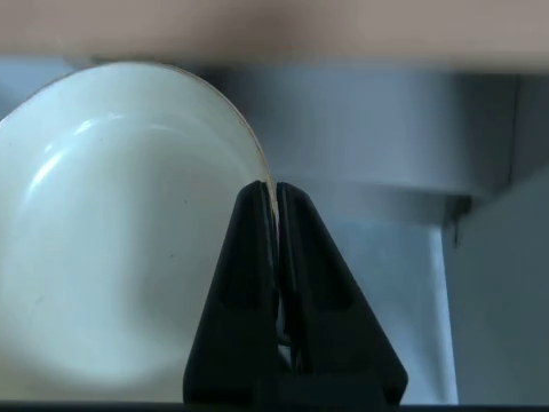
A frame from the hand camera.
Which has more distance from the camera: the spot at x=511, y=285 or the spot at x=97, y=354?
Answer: spot at x=511, y=285
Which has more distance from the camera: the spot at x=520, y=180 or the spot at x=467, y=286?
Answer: spot at x=467, y=286
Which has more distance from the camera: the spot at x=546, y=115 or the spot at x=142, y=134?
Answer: spot at x=546, y=115
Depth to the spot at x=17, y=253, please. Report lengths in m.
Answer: 0.157
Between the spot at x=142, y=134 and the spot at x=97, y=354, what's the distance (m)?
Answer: 0.095
